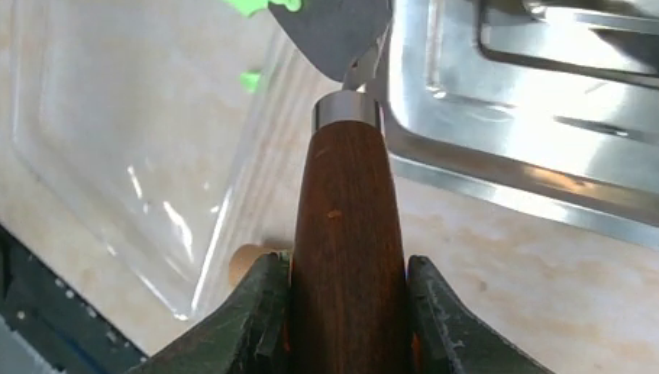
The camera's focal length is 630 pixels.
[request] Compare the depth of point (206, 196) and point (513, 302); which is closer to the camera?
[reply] point (513, 302)
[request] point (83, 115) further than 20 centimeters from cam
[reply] yes
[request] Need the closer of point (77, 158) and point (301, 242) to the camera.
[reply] point (301, 242)
